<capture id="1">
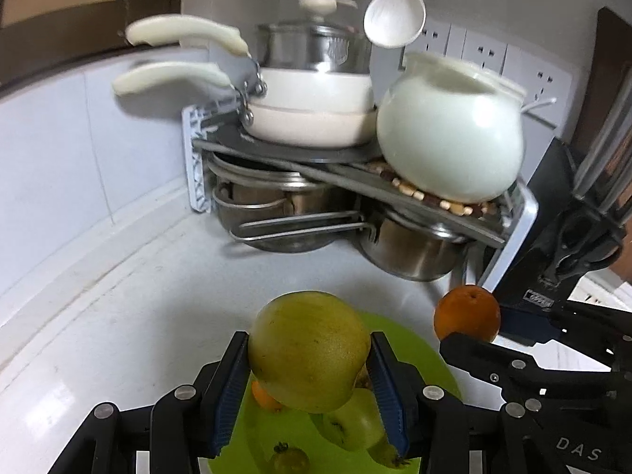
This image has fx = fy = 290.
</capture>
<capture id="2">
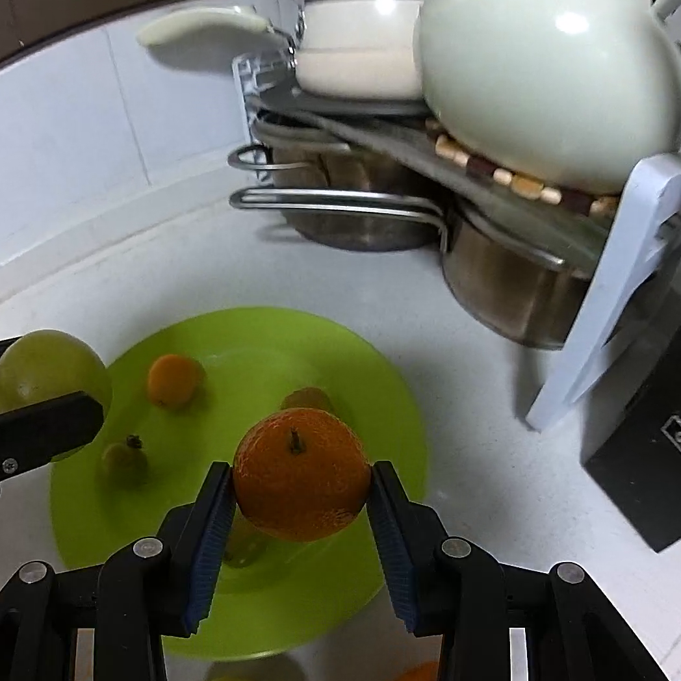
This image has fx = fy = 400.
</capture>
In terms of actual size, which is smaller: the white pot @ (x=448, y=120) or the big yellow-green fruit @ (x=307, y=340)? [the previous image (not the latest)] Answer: the big yellow-green fruit
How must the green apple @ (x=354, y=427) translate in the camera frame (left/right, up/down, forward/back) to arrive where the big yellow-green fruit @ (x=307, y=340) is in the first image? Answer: 1.2 inches to the left, 3.3 inches up and 3.0 inches back
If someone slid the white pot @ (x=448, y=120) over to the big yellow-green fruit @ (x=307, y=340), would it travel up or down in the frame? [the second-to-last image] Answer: down
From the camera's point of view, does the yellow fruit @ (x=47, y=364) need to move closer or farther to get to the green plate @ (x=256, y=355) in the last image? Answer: farther
